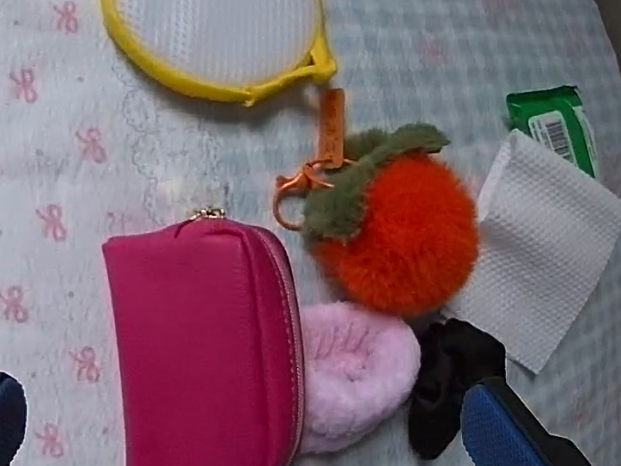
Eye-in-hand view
- the orange plush pom-pom charm seen at column 397, row 242 or the magenta zip pouch seen at column 203, row 358 in front: The magenta zip pouch.
- d(the orange plush pom-pom charm seen at column 397, row 242, the magenta zip pouch seen at column 203, row 358): 86 mm.
- the orange plush pom-pom charm seen at column 397, row 242 real width: 71 mm.
